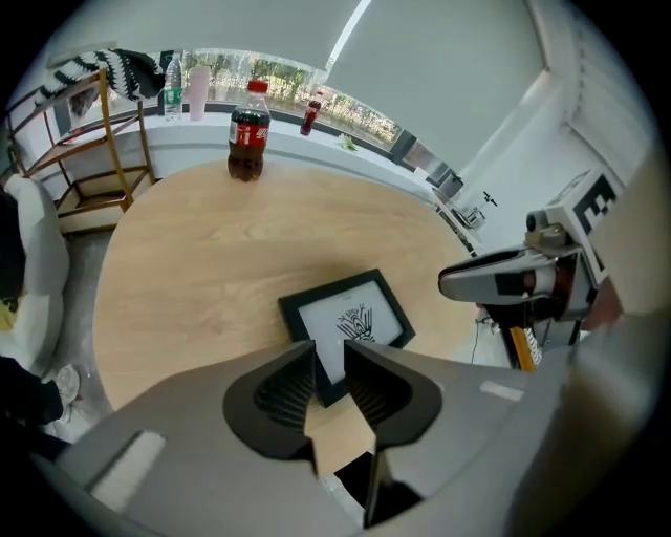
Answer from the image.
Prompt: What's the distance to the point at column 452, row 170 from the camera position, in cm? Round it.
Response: 135 centimeters from the camera.

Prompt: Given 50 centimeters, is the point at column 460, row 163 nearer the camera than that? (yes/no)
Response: No.

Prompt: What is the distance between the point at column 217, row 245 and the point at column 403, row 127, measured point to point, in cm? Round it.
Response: About 138 centimeters, straight-line.

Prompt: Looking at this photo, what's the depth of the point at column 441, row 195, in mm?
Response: Roughly 1113 millimeters.

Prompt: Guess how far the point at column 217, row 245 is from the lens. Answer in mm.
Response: Its depth is about 164 millimeters.

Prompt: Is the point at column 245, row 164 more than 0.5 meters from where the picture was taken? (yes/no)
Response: No.

